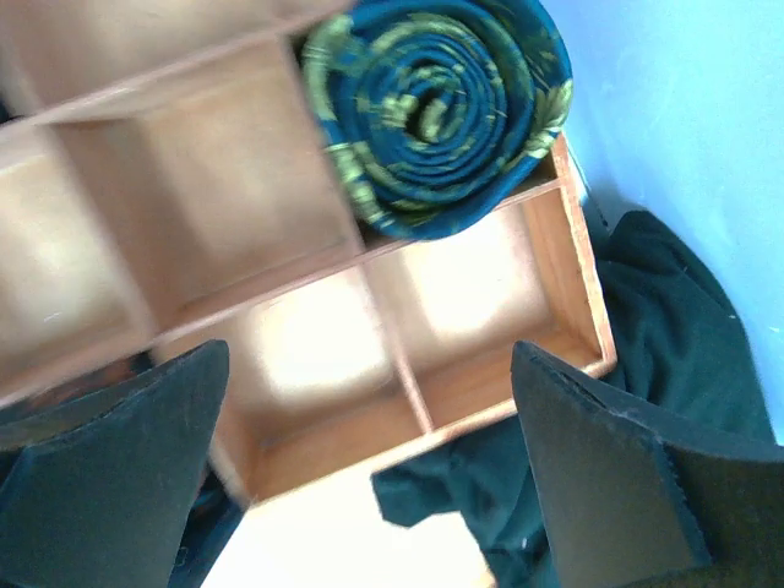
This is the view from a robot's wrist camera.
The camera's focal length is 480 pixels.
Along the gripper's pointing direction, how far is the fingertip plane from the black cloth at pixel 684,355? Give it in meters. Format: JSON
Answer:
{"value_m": 0.034}
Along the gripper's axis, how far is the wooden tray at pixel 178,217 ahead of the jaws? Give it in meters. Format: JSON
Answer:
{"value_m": 0.079}
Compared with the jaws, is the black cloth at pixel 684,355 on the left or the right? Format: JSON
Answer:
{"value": "right"}
